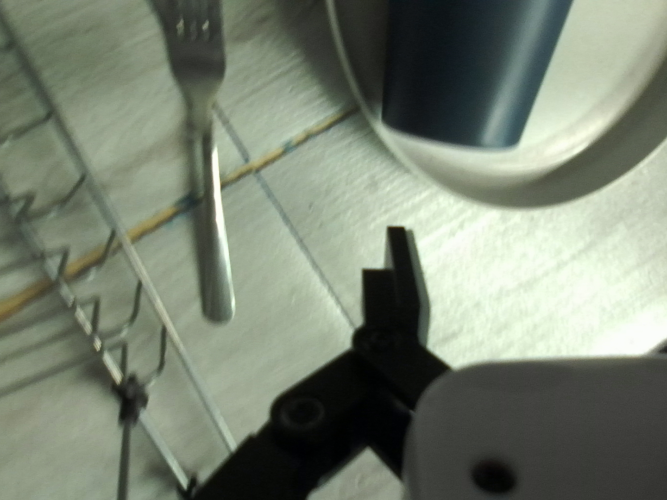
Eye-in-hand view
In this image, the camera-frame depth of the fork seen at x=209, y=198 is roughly 242 mm.
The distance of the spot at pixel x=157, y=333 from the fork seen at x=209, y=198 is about 74 mm.
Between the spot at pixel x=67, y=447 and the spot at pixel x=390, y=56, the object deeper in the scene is the spot at pixel x=67, y=447.
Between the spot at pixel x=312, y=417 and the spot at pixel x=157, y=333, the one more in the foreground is the spot at pixel x=312, y=417.
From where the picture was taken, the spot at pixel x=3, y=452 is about 251 mm away.
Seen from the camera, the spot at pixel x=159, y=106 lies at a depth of 222 mm.
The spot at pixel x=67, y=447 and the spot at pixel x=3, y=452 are 28 mm apart.
